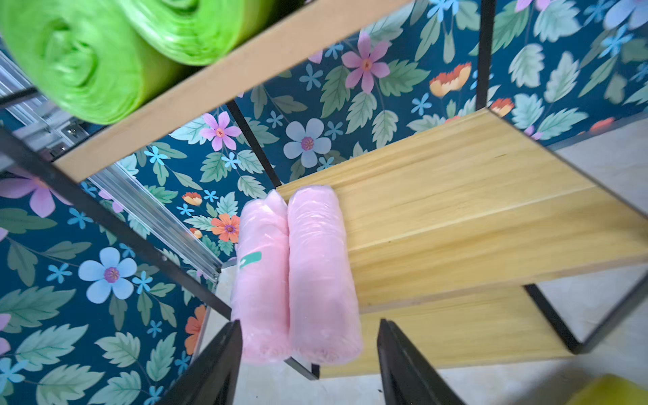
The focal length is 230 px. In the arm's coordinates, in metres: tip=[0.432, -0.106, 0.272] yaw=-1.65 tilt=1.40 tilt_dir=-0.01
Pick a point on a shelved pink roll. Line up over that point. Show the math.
Shelved pink roll: at (325, 315)
Going straight down, the gripper lands at: (362, 394)
Error right in the picture: about -0.005 m
Error up in the picture: about 0.023 m
Picture right, in the arm's axes = (cos(yaw), sin(yaw)) = (cos(-1.65), sin(-1.65)) = (-0.079, -0.997)
Picture up, in the arm's axes = (-sin(yaw), cos(yaw)) = (0.997, -0.079)
Move = error right * picture right + error up * picture up = -0.005 * (-0.079, -0.997) + 0.023 * (0.997, -0.079) = (0.023, 0.003) m
Goal = tip + move = (0.432, -0.106) + (0.023, 0.003) = (0.455, -0.103) m
Distance to move = sqrt(0.023^2 + 0.003^2) = 0.023 m
Lined up already (within 0.02 m)? 0.023 >= 0.02, so no
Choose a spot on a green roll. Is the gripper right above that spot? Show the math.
Green roll: at (79, 51)
Going straight down, the gripper lands at: (362, 394)
Error right in the picture: about -0.043 m
Error up in the picture: about 0.049 m
Picture right, in the arm's axes = (cos(yaw), sin(yaw)) = (cos(-1.65), sin(-1.65)) = (-0.079, -0.997)
Picture up, in the arm's axes = (-sin(yaw), cos(yaw)) = (0.997, -0.079)
Move = error right * picture right + error up * picture up = -0.043 * (-0.079, -0.997) + 0.049 * (0.997, -0.079) = (0.052, 0.039) m
Goal = tip + move = (0.432, -0.106) + (0.052, 0.039) = (0.484, -0.067) m
Distance to move = sqrt(0.052^2 + 0.039^2) = 0.065 m
Lined up (within 0.02 m)? 0.065 >= 0.02, so no
